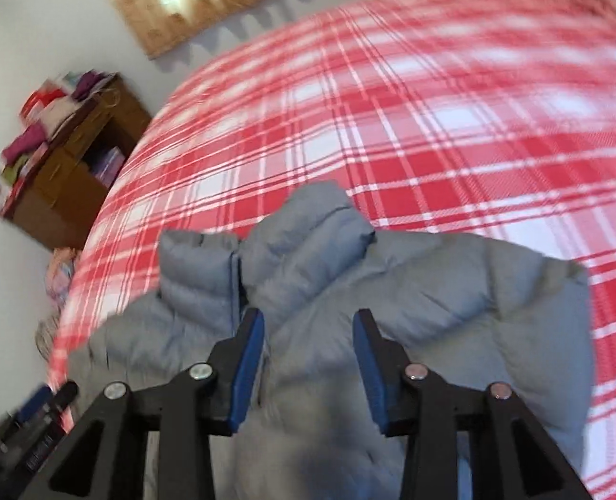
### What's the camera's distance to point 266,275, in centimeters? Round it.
Looks like 22 centimeters.

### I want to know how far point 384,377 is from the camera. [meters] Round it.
That's 0.08 meters.

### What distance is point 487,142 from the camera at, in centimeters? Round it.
That's 23 centimeters.

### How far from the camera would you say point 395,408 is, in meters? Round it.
Its depth is about 0.07 meters.

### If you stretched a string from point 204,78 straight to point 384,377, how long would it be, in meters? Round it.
Roughly 0.93 meters.

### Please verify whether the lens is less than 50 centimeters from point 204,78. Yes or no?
No.

